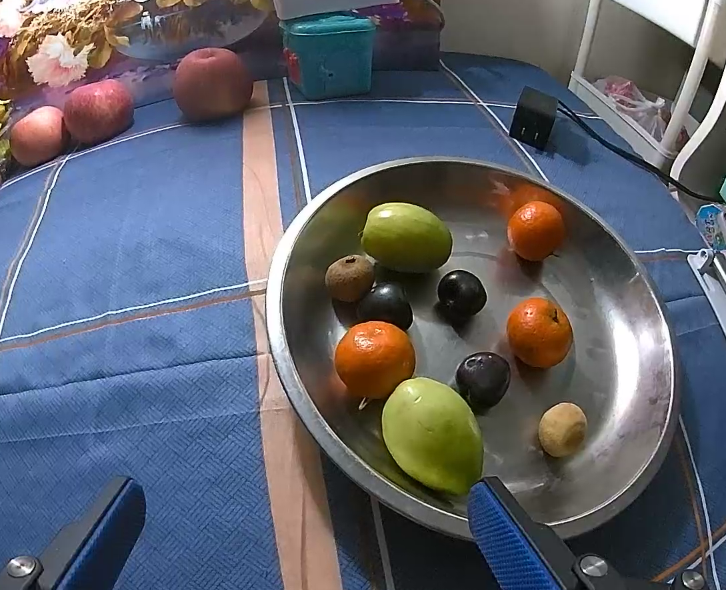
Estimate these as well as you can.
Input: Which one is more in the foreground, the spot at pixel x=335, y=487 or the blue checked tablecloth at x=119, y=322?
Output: the spot at pixel x=335, y=487
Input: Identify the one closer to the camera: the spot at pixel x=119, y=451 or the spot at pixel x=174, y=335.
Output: the spot at pixel x=119, y=451
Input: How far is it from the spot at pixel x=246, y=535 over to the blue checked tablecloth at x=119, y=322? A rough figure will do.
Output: 15cm
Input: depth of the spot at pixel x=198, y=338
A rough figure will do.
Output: 21cm
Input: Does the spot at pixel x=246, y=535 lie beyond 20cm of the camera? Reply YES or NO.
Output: NO
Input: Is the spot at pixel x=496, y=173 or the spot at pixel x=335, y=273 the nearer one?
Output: the spot at pixel x=335, y=273
